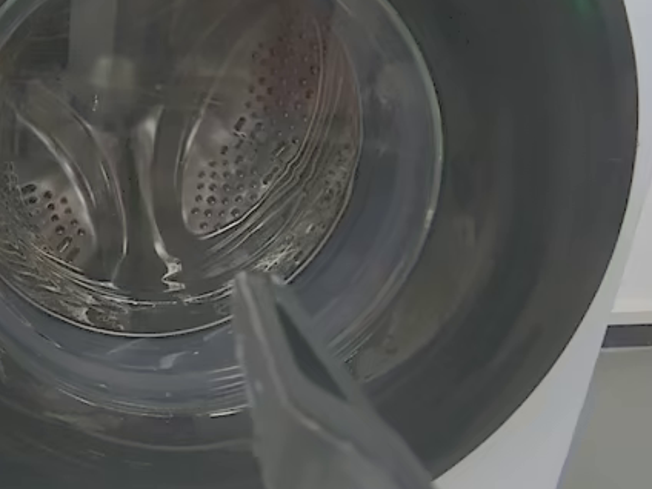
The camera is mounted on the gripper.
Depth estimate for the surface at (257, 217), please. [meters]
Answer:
0.533
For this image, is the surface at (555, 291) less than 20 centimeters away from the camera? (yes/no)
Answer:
No.
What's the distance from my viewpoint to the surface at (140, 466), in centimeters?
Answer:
47.7
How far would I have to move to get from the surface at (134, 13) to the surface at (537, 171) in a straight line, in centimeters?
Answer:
24.5
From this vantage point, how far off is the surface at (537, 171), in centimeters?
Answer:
47.6
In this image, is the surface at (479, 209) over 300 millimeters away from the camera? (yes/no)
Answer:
Yes.
